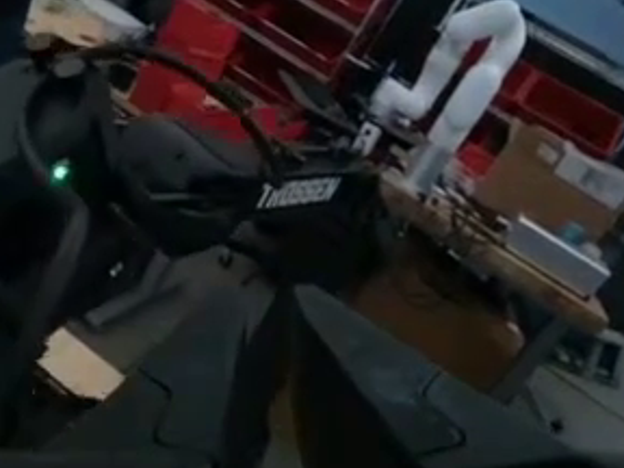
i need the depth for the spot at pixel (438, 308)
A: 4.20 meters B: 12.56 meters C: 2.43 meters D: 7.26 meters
C
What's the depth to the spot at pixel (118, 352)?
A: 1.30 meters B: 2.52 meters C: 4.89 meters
B
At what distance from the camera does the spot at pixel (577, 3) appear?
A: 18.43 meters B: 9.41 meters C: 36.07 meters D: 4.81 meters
D
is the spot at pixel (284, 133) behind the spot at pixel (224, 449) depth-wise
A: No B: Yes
B
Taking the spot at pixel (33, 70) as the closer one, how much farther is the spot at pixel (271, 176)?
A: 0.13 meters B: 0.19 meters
A
